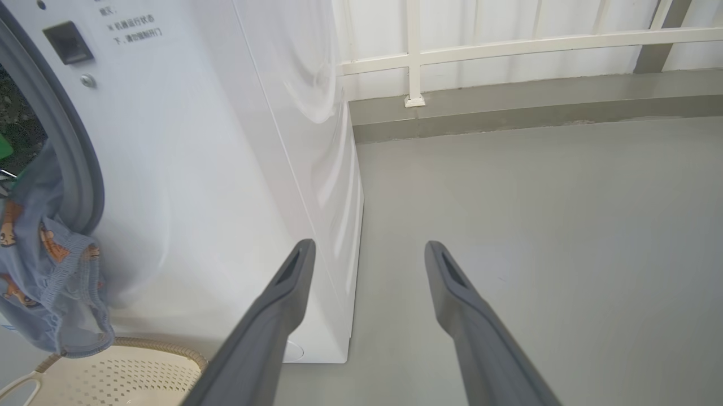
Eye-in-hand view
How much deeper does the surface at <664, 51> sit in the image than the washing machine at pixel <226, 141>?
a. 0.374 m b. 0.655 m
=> b
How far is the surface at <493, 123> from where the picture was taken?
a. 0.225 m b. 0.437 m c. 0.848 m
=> c
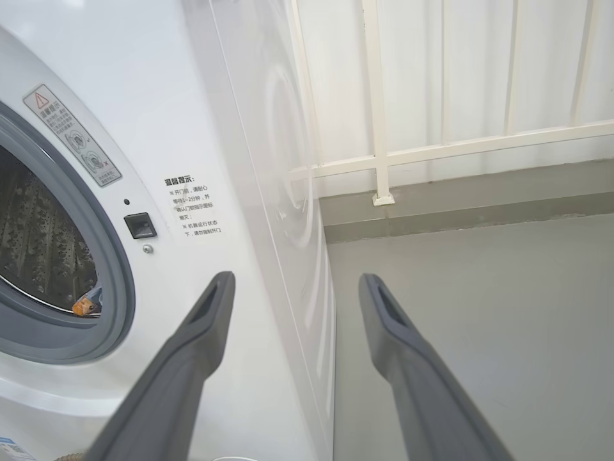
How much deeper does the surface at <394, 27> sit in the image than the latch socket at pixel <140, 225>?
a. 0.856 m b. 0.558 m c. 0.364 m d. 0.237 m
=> b
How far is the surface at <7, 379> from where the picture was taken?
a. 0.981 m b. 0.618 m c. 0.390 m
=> c
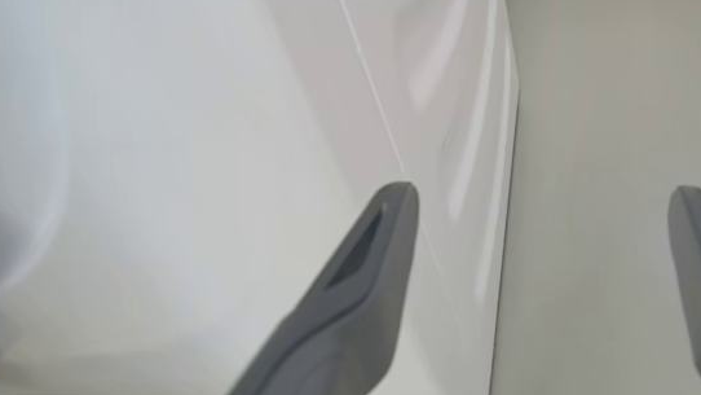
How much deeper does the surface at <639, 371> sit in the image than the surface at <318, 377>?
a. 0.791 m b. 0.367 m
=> b
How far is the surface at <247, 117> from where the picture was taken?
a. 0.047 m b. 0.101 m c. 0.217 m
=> c
